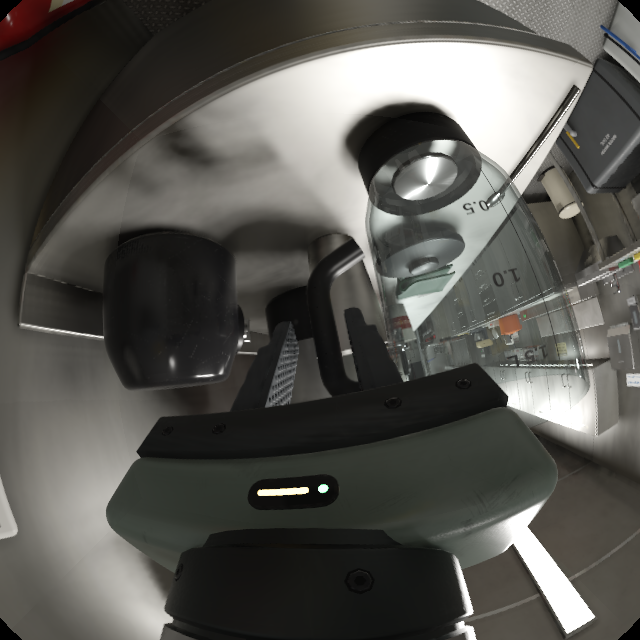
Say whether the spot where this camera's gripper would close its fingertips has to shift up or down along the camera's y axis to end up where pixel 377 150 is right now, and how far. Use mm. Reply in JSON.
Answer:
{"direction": "up", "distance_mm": 129}

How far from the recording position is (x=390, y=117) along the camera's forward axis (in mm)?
145

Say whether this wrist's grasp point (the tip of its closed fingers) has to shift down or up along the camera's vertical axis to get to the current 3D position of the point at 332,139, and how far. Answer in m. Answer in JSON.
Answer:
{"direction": "up", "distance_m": 0.140}

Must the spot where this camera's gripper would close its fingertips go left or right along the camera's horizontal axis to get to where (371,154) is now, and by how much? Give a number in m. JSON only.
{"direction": "right", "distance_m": 0.037}

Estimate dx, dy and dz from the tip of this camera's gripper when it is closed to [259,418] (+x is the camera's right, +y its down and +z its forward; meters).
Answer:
(-0.018, 0.021, -0.114)

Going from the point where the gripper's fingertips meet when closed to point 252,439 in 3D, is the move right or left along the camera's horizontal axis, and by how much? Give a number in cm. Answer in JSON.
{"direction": "left", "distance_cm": 1.8}

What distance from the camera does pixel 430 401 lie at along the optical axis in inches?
2.43

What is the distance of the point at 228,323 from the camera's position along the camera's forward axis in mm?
252

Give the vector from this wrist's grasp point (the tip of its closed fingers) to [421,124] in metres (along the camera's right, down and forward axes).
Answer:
(0.069, -0.142, -0.048)

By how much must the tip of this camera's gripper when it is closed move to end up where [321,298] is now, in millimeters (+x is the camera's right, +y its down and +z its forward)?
(1, -22, -4)

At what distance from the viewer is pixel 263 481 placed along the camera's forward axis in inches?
1.89

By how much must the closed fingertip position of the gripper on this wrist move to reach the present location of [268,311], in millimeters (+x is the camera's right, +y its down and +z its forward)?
(-103, -24, 331)

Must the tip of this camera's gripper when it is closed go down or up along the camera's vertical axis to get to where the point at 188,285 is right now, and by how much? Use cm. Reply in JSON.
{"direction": "up", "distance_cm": 3.8}

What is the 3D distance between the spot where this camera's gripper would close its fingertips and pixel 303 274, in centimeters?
24.8

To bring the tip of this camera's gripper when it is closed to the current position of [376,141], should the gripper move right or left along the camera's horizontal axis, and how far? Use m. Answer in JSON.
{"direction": "right", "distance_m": 0.041}

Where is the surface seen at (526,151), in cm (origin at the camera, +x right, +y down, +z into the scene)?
(20.8, -17.0, 16.8)

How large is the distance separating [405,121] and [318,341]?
0.169 meters

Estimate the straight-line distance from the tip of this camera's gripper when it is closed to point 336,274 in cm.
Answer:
4.2
